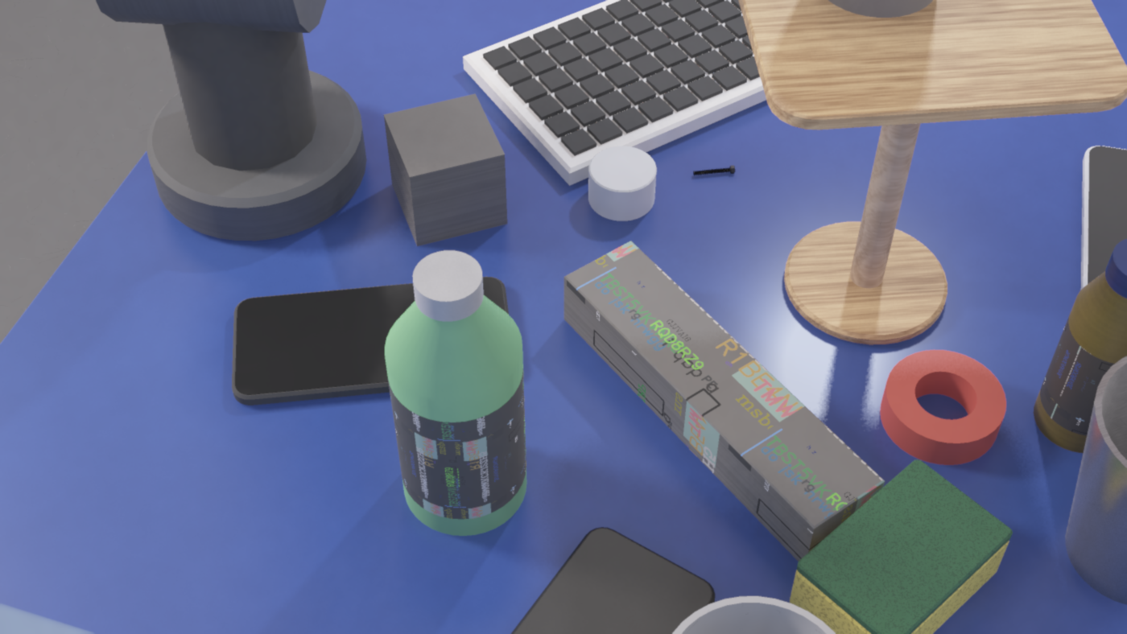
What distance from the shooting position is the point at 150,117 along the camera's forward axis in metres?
2.333

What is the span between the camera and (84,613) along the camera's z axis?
27.83 inches

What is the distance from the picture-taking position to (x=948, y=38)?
69.4 centimetres

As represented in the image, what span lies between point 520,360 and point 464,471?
0.209ft

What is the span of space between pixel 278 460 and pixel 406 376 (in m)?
0.142

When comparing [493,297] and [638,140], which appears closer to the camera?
[493,297]

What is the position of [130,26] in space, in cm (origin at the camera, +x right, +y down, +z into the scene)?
(-72.7, -48.7, 248.4)

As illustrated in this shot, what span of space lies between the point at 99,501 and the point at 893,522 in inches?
15.52

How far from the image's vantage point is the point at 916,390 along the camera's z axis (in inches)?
30.87

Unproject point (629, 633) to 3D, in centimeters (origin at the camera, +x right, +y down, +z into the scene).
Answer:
(3.1, 14.8, 69.1)

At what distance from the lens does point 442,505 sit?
0.717 metres

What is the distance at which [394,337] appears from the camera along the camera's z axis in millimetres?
667

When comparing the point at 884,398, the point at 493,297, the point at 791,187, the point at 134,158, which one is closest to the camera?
the point at 884,398

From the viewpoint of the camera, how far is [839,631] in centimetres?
68.6

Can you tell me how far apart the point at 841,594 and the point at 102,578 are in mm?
354

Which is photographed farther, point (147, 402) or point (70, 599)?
point (147, 402)

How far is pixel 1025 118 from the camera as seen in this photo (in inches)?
37.05
